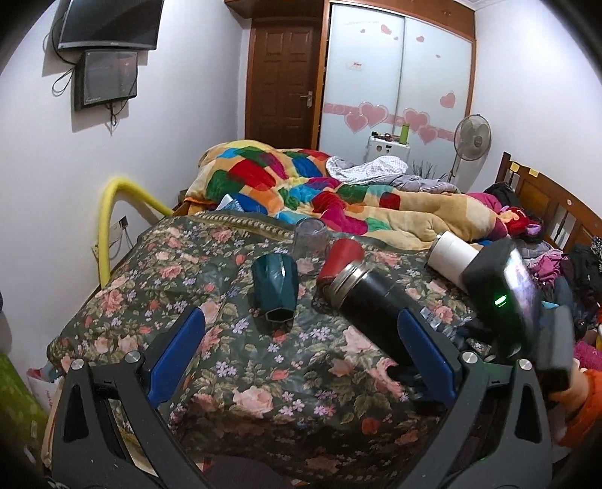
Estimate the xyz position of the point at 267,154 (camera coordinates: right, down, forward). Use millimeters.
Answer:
(-146, -376, 932)

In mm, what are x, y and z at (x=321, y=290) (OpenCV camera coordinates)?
(31, 74, 348)

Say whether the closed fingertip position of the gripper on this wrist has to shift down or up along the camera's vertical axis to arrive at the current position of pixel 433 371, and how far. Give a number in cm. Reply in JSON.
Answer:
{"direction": "down", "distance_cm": 1.7}

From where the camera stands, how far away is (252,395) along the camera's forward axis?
232 millimetres

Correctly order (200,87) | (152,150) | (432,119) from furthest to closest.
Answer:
(432,119) > (200,87) > (152,150)

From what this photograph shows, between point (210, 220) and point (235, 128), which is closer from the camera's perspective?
point (210, 220)

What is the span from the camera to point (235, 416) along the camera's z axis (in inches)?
8.49

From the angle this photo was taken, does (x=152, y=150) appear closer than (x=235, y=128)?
Yes

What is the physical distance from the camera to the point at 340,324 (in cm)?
32.8

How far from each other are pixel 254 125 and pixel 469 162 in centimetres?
250.1

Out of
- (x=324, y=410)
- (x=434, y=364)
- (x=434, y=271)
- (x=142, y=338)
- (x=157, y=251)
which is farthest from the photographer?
(x=157, y=251)

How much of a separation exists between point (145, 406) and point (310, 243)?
1.155 feet

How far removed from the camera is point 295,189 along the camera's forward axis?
918mm

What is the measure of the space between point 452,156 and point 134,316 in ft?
8.706

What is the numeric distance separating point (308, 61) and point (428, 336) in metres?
2.924

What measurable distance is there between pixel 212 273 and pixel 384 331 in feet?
1.129

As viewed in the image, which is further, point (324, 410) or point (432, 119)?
point (432, 119)

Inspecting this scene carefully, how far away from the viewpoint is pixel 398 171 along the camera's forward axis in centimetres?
97.9

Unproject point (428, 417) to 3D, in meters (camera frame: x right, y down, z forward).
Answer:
(0.167, 0.230, 0.203)

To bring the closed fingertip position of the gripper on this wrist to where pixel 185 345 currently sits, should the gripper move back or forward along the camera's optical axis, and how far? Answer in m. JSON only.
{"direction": "back", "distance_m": 0.043}

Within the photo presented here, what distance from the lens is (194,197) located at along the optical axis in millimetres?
824

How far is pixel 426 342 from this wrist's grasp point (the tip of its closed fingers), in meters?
0.073

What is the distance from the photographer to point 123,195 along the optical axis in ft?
3.302

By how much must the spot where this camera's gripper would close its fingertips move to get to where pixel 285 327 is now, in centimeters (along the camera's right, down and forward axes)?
(-2.3, 8.9, 19.1)

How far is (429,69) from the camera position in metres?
1.482

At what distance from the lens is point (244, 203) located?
2.289 ft

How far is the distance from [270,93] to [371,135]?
1.420 meters
